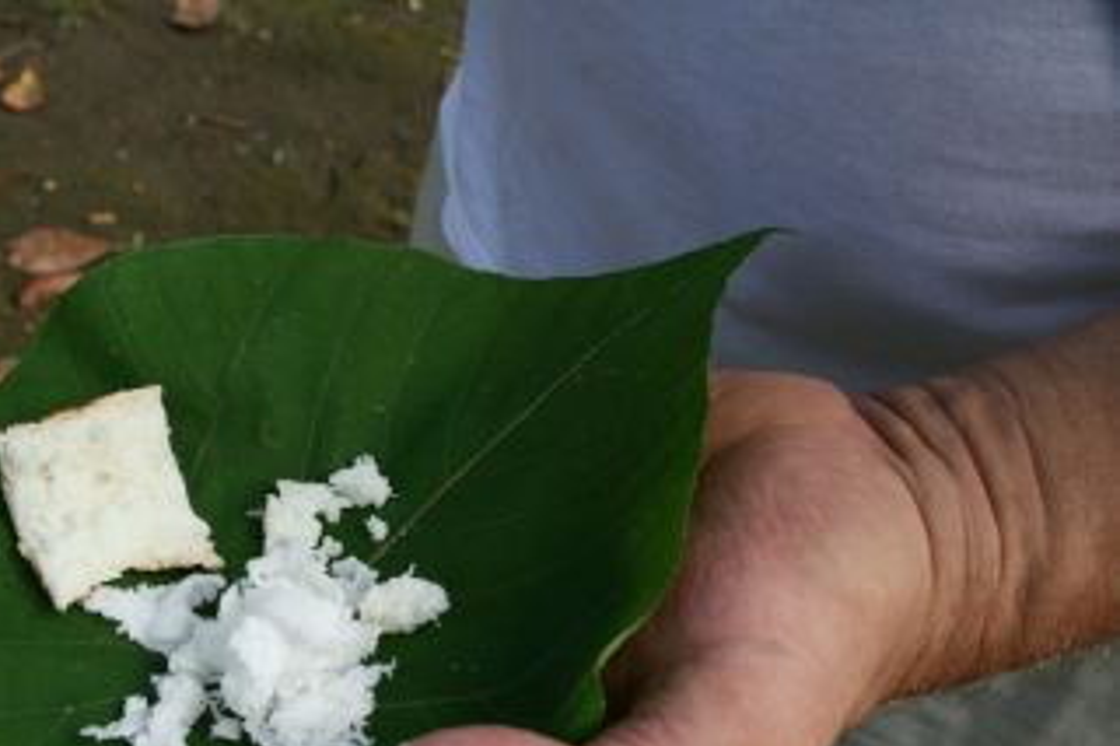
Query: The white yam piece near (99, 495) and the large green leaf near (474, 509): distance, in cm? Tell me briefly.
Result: Approximately 7.3 centimeters.
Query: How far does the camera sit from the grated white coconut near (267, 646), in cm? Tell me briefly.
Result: Close to 48.0 centimeters.
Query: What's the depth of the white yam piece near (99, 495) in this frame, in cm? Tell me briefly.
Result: About 49.4 centimeters from the camera.
